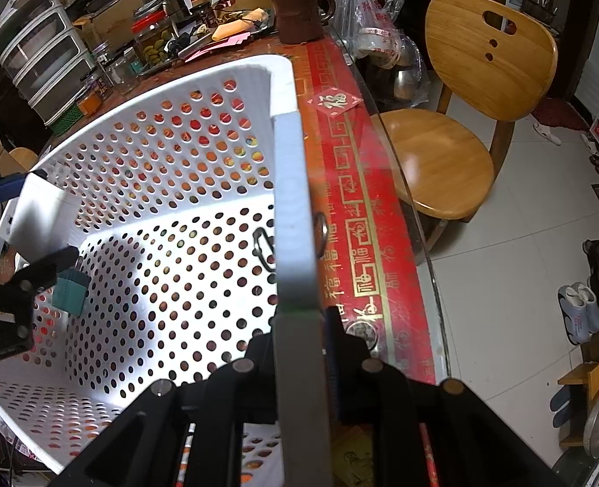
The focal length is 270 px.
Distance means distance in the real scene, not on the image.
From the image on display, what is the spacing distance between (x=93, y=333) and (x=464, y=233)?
3.921 feet

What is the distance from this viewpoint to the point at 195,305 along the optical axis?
0.189 m

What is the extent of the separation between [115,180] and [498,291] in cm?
118.2

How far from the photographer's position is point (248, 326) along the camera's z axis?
175mm

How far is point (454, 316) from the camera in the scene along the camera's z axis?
847 mm

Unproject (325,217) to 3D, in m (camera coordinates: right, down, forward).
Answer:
(0.020, -0.021, 0.213)

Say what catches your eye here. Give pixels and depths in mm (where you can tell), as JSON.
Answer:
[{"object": "brown mug", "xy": [297, 15], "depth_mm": 350}, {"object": "wooden chair", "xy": [461, 120]}]

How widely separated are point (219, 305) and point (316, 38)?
1.603 ft

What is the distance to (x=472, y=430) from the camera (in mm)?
45

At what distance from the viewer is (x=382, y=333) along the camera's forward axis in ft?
0.553

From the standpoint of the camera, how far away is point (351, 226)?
209mm

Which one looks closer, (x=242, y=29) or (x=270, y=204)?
(x=270, y=204)

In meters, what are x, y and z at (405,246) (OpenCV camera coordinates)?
(0.081, 0.002, 0.194)

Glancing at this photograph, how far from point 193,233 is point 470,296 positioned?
3.310 feet

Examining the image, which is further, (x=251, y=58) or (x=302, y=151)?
(x=251, y=58)

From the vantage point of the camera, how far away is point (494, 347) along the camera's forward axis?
75.3 cm

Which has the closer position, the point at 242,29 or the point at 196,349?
the point at 196,349

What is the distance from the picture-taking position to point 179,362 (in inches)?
6.69
